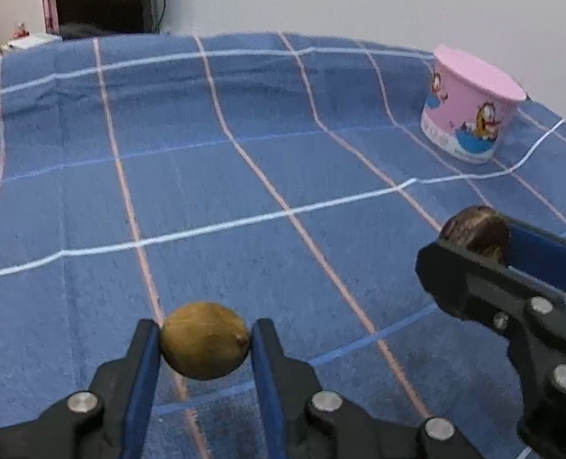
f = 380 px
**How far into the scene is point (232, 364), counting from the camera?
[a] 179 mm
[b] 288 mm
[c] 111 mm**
c

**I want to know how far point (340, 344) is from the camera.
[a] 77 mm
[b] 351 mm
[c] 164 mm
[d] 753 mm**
c

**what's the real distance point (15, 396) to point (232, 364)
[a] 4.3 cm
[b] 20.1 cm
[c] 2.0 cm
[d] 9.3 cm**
d

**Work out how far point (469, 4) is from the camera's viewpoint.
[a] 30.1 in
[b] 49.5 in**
a

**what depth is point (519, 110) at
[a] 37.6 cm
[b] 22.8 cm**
a

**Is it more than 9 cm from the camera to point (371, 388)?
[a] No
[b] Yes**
b

